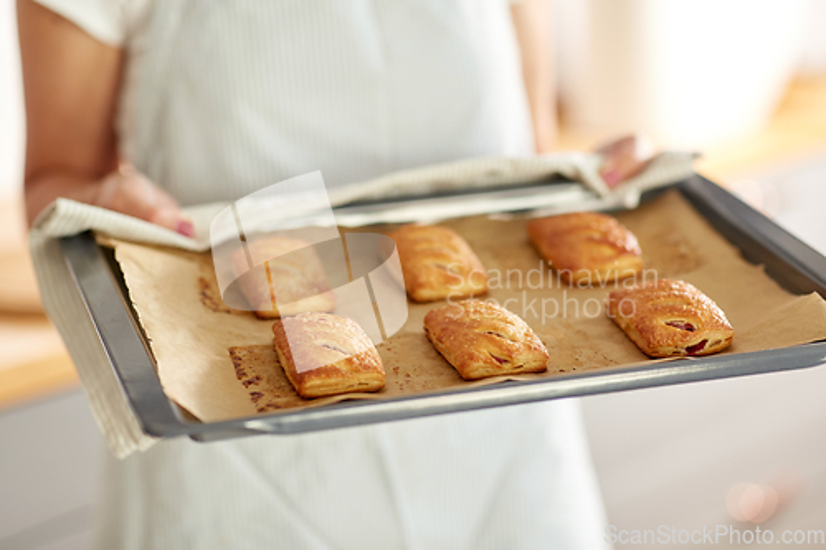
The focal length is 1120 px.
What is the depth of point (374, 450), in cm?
86.2
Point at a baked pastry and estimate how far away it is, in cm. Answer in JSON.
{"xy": [669, 319], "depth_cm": 70.0}
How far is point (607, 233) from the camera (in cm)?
80.1
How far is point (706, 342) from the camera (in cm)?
68.9
